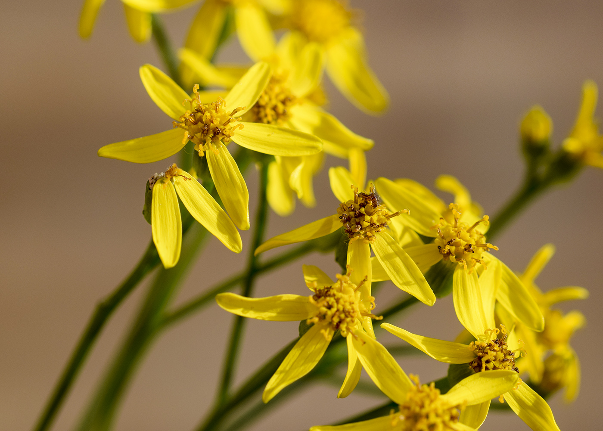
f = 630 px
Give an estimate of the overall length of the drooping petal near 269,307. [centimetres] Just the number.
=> 1.0
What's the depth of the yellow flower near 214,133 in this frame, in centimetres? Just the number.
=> 6.5
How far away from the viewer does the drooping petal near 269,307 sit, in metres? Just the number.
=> 0.062
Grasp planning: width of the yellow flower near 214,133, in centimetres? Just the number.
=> 2.3
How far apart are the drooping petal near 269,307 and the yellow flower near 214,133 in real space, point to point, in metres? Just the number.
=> 0.019
